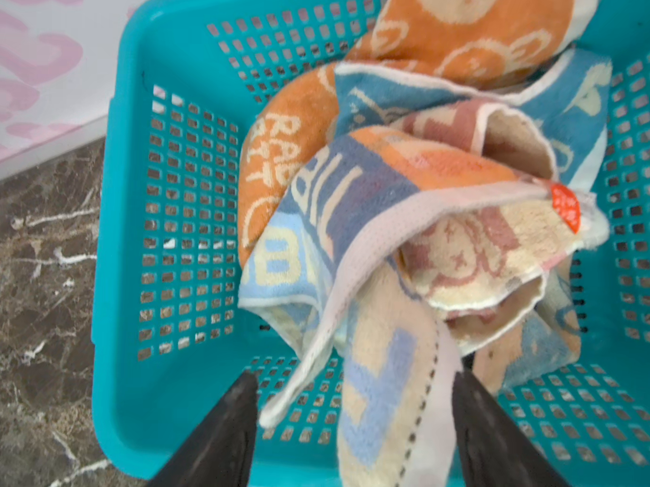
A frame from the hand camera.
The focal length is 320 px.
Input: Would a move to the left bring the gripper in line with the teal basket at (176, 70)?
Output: Yes.
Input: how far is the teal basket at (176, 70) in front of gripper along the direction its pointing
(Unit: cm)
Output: ~17.9 cm.
